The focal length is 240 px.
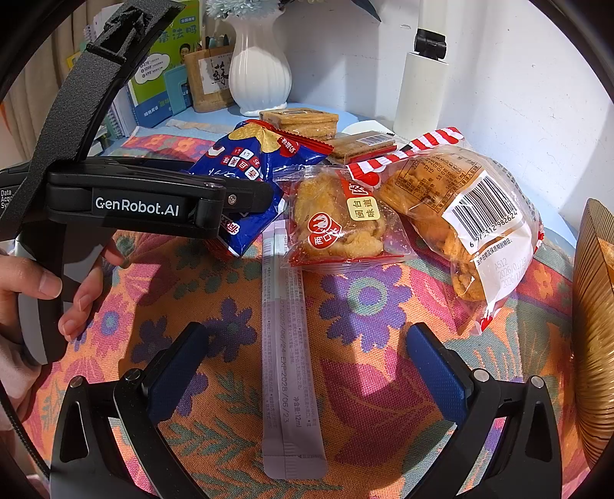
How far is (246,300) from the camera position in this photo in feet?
0.393

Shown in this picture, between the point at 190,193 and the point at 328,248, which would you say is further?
the point at 328,248

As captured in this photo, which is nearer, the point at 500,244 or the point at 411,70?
the point at 500,244

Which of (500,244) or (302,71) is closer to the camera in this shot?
(500,244)

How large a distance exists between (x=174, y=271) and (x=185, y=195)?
0.080 metres

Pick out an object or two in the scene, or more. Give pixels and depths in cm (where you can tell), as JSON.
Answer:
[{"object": "long grey sachet", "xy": [286, 346], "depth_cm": 10.3}, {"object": "small red-edged pastry pack", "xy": [341, 226], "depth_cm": 11.0}, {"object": "gold ribbed basket", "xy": [595, 326]}]

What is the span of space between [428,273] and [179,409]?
0.503 feet

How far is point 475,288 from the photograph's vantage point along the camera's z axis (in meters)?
0.099

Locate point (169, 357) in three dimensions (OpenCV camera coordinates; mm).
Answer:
(-50, 37, 72)

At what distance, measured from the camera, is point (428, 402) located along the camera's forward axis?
3.31 inches

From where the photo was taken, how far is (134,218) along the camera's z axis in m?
0.062

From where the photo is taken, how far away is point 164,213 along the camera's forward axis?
0.068 m

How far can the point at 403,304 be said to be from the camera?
0.381 ft

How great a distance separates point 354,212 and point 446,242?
53mm

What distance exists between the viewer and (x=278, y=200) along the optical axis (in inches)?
5.81

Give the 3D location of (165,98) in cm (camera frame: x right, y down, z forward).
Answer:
(-27.1, -30.9, 32.3)

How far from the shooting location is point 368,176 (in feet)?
0.372

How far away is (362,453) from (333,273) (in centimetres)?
9.2
